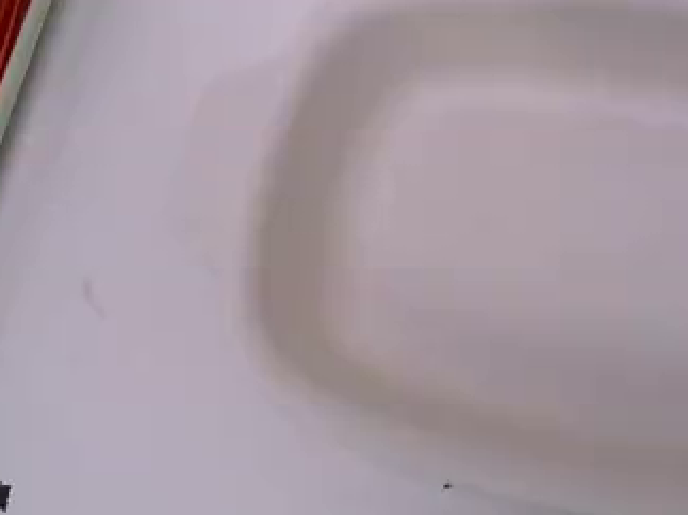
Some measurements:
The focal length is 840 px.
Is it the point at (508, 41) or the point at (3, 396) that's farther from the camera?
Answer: the point at (3, 396)
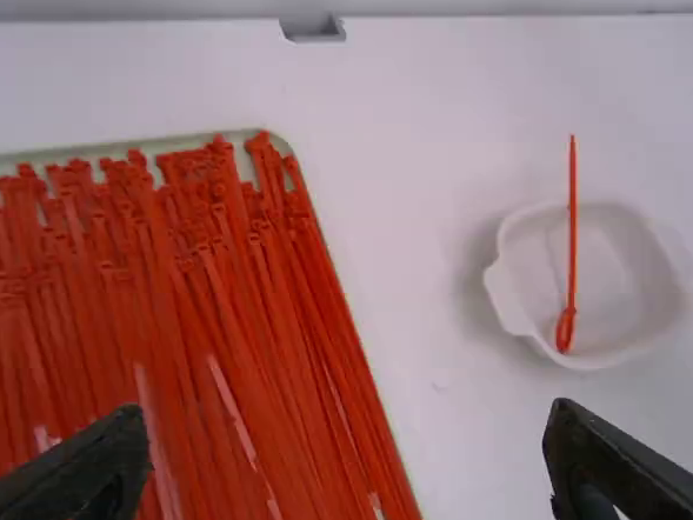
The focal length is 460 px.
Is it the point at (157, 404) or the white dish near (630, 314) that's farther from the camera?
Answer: the white dish near (630, 314)
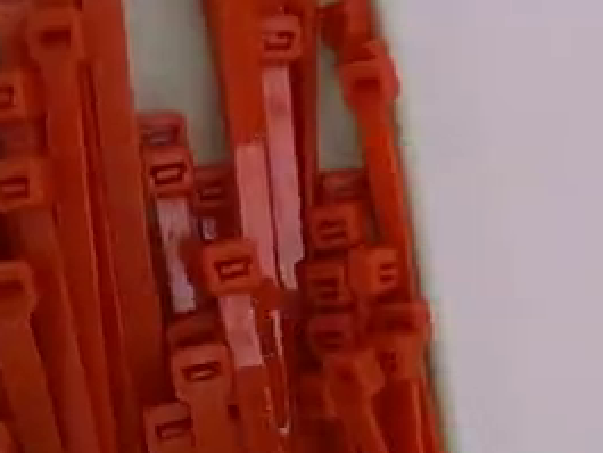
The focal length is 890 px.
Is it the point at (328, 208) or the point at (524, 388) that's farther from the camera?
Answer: the point at (524, 388)
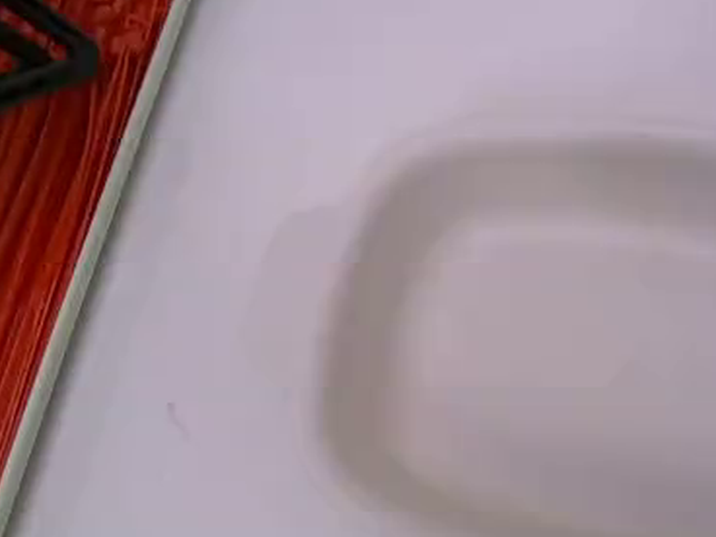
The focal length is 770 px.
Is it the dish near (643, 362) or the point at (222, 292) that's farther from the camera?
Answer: the point at (222, 292)
